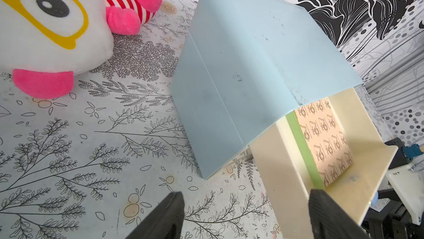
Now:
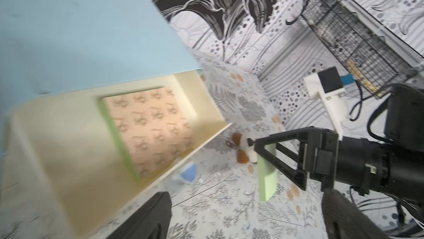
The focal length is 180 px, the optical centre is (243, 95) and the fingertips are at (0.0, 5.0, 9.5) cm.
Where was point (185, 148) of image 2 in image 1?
[347, 165]
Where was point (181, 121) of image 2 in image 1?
[340, 135]
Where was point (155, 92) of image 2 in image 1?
[319, 103]
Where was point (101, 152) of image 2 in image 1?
[296, 157]
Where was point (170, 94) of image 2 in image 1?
[328, 106]
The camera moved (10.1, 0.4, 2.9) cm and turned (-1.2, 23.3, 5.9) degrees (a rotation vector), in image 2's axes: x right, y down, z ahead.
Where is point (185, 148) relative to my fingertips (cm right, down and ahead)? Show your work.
Same point in image 1: (347, 165)
Lens distortion: small
With the camera's turn undone = (347, 165) rotated by (1.2, -23.3, -5.9) degrees = (269, 146)
Disparity in x = 269 - 185 = 84 px
Pixels from centre = 269 - 243 = 26 px
Depth = (focal length * move right - pixels from centre * move ahead) / disparity = (180 * 10.1 - 26 * 2.9) / 84 = (1818 - 75.4) / 84 = 1742.6 / 84 = 20.7 cm
Right of the camera ≈ -6.7 cm
Down from the camera ≈ 5.7 cm
From the fingertips = (right, down, depth) - fingertips = (-6.7, 5.7, 20.7) - (0.0, 5.0, 9.5) = (-6.7, 0.7, 11.2) cm
Between the fingers? no
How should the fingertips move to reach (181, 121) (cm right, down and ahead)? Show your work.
Same point in image 1: (340, 135)
Lens distortion: small
With the camera's turn undone = (340, 135) rotated by (1.2, -23.3, -5.9) degrees = (262, 121)
Disparity in x = 262 - 181 = 81 px
Pixels from centre = 262 - 243 = 19 px
Depth = (focal length * move right - pixels from centre * move ahead) / disparity = (180 * 10.1 - 19 * 2.9) / 81 = (1818 - 55.1) / 81 = 1762.9 / 81 = 21.8 cm
Right of the camera ≈ -7.5 cm
Down from the camera ≈ 2.9 cm
From the fingertips = (right, down, depth) - fingertips = (-7.5, 2.9, 21.8) - (0.0, 5.0, 9.5) = (-7.5, -2.1, 12.3) cm
Between the fingers? no
